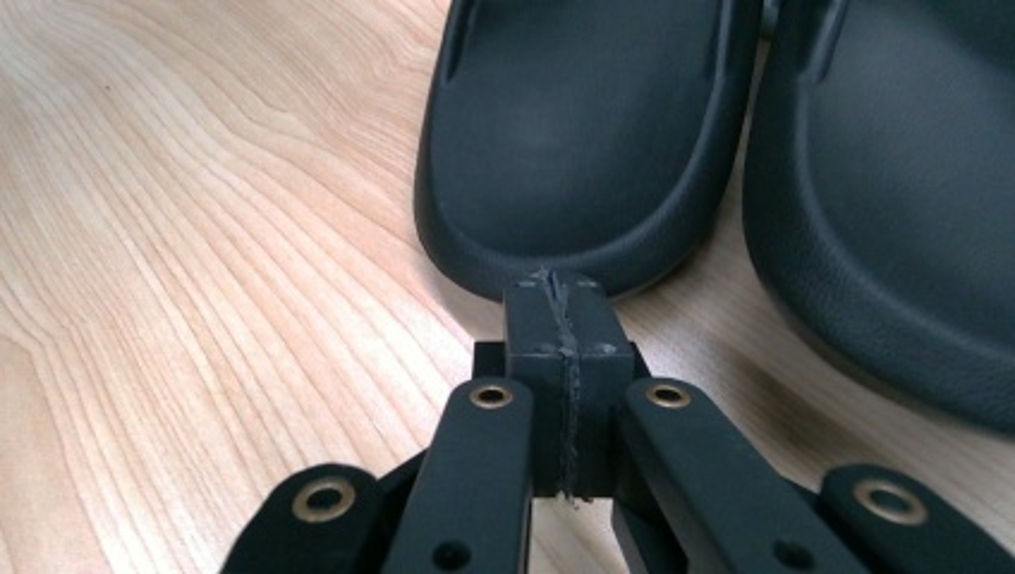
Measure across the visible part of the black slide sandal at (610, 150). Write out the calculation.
Physical size ≈ 8.5 cm
Endpoints: (420, 150), (733, 150)
Size in pixels = 733 - 420 = 313 px
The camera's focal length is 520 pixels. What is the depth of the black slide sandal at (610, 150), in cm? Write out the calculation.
Depth = focal length · physical size / size in pixels = 520 · 8.5 / 313 = 14.1 cm
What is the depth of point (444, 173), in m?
0.145
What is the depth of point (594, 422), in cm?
7.9
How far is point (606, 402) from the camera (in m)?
0.078
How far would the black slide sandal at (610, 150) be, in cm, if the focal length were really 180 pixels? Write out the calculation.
Depth = focal length · physical size / size in pixels = 180 · 8.5 / 313 = 4.9 cm
